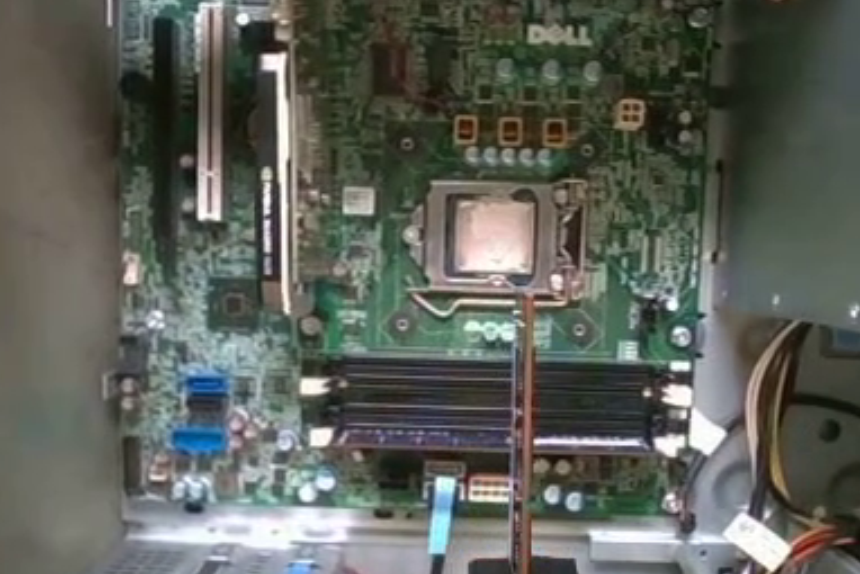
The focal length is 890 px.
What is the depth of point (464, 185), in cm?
36.9
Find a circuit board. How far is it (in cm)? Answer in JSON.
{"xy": [498, 145], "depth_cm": 37.2}
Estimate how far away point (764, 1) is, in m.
0.329
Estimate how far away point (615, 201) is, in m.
0.375
